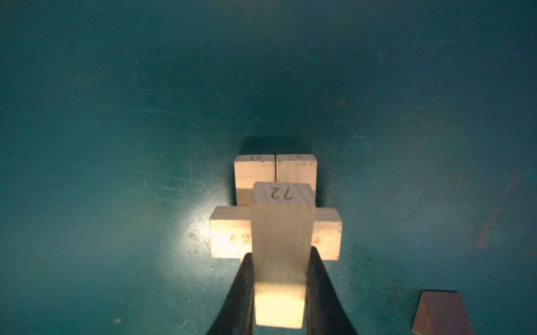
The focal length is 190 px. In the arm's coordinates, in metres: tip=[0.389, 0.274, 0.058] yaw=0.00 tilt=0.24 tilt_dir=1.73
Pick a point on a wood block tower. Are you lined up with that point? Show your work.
Wood block tower: pixel (230, 237)
Where the gripper would land: (267, 261)
Gap right in the picture ≈ -0.023 m
Gap up in the picture ≈ 0.001 m
Picture right, in the arm's axes = (cos(yaw), sin(yaw)) = (cos(0.00), sin(0.00)) = (1.000, 0.000)
Picture up, in the arm's axes = (-sin(yaw), cos(yaw)) = (0.000, 1.000)
Move = gap right × picture right + gap up × picture up = -0.023 × (1.000, 0.000) + 0.001 × (0.000, 1.000) = (-0.023, 0.001) m
New position = tip + move = (0.389, 0.274) + (-0.023, 0.001) = (0.366, 0.275) m
Length of the move = √((-0.023)² + 0.001²) = 0.023 m
Lined up (within 0.02 m)? 0.023 ≥ 0.02, so no
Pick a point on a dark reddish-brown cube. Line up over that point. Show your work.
Dark reddish-brown cube: pixel (438, 313)
Where the gripper would land: (267, 261)
Gap right in the picture ≈ 0.127 m
Gap up in the picture ≈ -0.072 m
Picture right, in the arm's axes = (cos(yaw), sin(yaw)) = (cos(0.00), sin(0.00)) = (1.000, 0.000)
Picture up, in the arm's axes = (-sin(yaw), cos(yaw)) = (0.000, 1.000)
Move = gap right × picture right + gap up × picture up = 0.127 × (1.000, 0.000) + (-0.072) × (0.000, 1.000) = (0.127, -0.072) m
New position = tip + move = (0.389, 0.274) + (0.127, -0.072) = (0.516, 0.202) m
Length of the move = √(0.127² + (-0.072)²) = 0.146 m
Lined up to begin with (within 0.02 m)? 0.146 ≥ 0.02, so no
